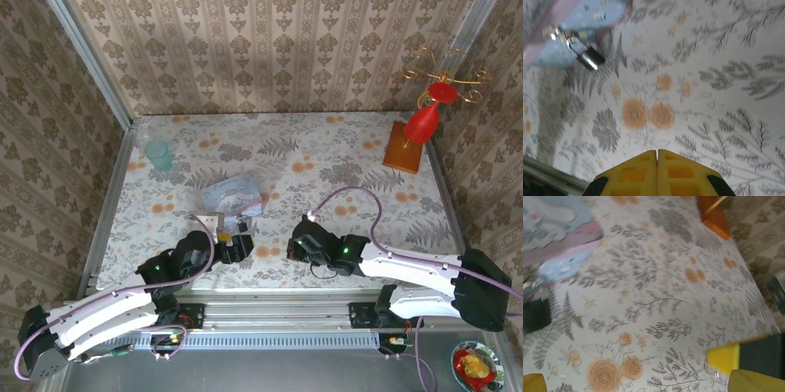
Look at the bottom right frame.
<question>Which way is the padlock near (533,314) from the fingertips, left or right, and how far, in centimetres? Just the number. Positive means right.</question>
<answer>-9.6</answer>
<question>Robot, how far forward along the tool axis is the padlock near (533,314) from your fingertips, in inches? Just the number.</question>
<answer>3.7</answer>
